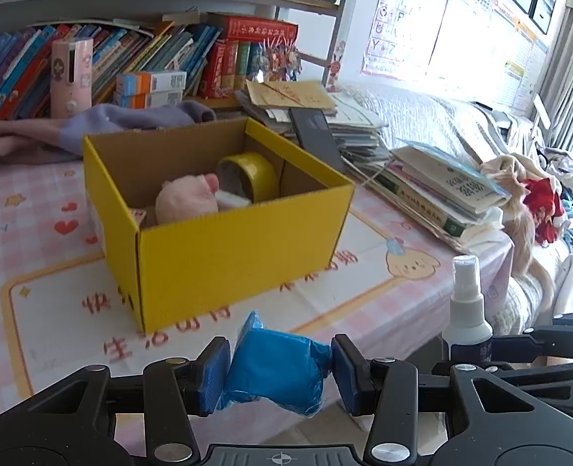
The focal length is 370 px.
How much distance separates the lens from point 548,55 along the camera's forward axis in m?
2.463

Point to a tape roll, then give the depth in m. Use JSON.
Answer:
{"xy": [248, 175], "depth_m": 0.466}

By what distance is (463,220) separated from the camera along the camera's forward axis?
22.30 inches

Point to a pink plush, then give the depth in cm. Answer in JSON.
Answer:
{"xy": [188, 202], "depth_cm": 39.2}

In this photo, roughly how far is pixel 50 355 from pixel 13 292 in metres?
0.102

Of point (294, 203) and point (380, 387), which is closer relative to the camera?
point (380, 387)

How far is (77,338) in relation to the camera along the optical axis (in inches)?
11.57

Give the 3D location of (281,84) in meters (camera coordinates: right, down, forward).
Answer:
(-0.011, -0.334, 0.789)

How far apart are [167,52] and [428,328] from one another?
0.754 metres

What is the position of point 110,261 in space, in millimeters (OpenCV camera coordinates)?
(-192, 29, 372)

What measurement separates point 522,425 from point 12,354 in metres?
0.365

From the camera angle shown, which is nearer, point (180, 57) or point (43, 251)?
point (43, 251)

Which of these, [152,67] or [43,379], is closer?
[43,379]

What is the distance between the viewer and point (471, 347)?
0.628 feet

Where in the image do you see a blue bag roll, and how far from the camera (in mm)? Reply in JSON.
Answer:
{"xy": [278, 374], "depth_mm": 126}

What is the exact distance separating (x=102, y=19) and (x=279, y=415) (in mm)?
778

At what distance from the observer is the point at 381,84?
1.448 meters

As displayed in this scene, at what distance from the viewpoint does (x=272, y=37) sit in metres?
0.877

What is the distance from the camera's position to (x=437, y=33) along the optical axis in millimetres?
1500

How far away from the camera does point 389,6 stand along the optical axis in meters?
1.263
